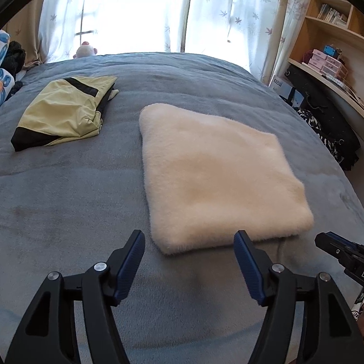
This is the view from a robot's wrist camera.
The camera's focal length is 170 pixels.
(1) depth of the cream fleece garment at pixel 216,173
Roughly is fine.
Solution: 23cm
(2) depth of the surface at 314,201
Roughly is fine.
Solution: 32cm
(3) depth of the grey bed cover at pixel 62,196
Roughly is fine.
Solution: 24cm
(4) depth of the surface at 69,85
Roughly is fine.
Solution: 42cm
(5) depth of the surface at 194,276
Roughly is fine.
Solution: 20cm
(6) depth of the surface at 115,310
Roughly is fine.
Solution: 15cm
